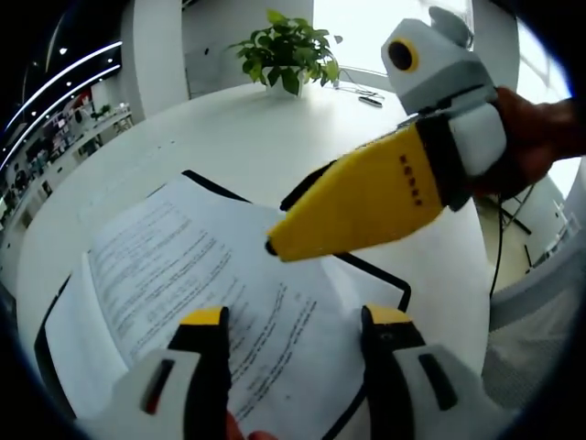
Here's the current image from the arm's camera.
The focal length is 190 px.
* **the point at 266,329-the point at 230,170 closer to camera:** point at 266,329
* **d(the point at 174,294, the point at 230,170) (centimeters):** 18.1
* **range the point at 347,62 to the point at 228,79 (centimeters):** 170.9
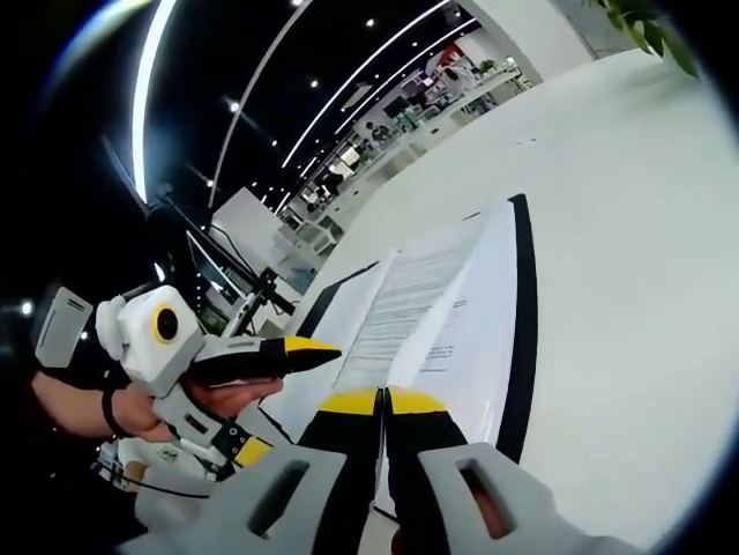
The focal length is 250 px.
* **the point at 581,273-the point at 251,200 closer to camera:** point at 581,273
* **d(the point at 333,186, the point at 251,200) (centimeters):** 175.6
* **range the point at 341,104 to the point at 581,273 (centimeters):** 644.8
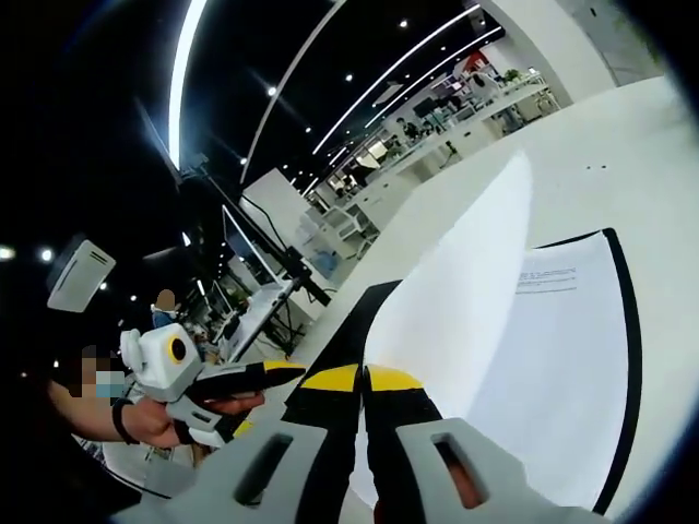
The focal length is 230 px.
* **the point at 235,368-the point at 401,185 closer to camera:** point at 235,368
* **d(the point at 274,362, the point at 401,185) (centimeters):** 258.7
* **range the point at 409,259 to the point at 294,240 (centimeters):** 402.1
